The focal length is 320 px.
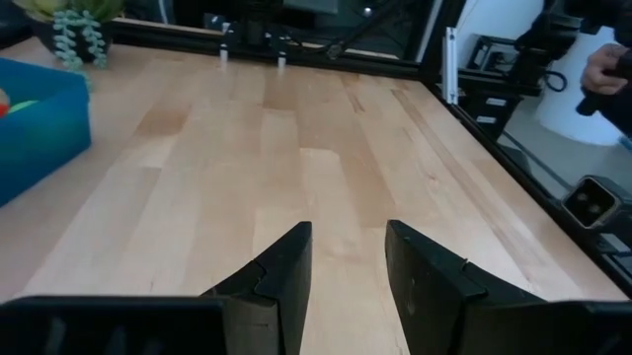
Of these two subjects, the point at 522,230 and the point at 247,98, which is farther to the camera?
the point at 247,98

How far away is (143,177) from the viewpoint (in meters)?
0.30

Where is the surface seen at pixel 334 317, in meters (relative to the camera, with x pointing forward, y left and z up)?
(0.220, -0.010, -0.094)

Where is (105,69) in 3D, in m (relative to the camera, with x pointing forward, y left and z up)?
(0.476, 0.322, 0.168)

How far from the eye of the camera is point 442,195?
36.0cm

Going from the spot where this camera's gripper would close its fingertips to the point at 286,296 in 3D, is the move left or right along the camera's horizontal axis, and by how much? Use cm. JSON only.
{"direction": "left", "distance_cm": 1.7}

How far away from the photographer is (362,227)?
296 mm

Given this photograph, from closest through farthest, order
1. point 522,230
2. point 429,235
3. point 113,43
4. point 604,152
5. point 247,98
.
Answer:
point 429,235, point 522,230, point 247,98, point 113,43, point 604,152

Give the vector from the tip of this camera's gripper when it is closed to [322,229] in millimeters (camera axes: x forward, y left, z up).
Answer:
(176, 7, -24)

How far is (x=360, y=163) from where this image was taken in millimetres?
385

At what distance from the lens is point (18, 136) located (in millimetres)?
240

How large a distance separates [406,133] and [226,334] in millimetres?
464

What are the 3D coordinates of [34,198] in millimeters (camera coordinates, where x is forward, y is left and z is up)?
(258, 233, -15)

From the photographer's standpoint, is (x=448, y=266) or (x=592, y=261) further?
(x=592, y=261)

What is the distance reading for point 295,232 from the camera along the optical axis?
9.6 centimetres

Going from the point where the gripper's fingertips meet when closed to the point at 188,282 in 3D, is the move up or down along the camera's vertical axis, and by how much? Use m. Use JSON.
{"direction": "down", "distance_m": 0.052}

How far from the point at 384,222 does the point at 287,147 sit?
151mm

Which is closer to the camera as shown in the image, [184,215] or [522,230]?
[184,215]

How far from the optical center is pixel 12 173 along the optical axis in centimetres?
24.5

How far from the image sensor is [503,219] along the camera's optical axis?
1.127ft

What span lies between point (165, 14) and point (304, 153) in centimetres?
72.6

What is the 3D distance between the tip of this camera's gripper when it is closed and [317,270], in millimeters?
149

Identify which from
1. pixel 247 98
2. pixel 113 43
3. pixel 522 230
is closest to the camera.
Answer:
pixel 522 230

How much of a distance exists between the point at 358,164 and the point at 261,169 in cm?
11.6

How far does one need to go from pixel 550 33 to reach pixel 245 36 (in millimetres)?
607

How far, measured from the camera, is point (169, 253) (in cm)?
23.8

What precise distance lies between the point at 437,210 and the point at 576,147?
317.0cm
